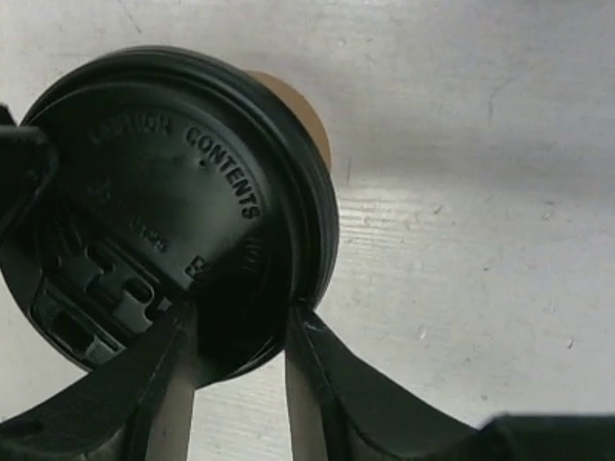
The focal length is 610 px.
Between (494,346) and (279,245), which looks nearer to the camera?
(279,245)

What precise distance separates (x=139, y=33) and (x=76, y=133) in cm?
10.6

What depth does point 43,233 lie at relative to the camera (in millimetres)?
147

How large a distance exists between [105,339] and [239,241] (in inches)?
1.84

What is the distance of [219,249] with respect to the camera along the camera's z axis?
0.140 meters

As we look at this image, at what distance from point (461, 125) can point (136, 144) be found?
0.125m

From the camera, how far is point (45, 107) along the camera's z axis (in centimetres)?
14.2

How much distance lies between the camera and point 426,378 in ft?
0.835

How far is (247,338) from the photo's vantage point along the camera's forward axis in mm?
147

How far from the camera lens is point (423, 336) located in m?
0.248

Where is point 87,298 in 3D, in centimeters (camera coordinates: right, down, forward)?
(-5.6, 1.7, 14.9)

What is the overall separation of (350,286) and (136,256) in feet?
0.392

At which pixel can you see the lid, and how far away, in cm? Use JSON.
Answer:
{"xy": [170, 221], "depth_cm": 14.0}

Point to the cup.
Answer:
(304, 121)

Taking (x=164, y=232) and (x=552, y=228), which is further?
(x=552, y=228)

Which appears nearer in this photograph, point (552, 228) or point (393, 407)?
point (393, 407)

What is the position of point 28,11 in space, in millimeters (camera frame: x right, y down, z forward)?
(-112, -88, 234)

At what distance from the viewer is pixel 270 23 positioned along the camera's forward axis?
219 millimetres

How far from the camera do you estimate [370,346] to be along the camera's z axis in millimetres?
255
